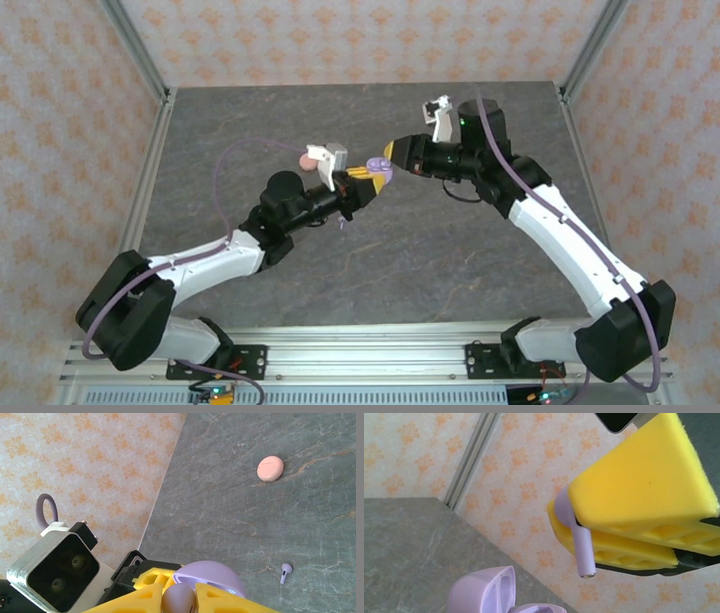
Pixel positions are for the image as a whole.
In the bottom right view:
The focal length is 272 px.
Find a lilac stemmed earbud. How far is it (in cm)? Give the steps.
Position in the image: (582, 543)
Endpoints: (560, 491), (593, 575)
Span in the image = sqrt((593 - 560)^2 + (575 - 491)^2) = 90 px
Real span: about 3.0 cm
Depth = focal length * real span / span in the image = 272 * 3.0 / 90 = 9.1 cm
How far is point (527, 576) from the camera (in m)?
0.683
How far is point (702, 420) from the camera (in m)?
0.081
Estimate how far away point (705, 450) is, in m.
0.077
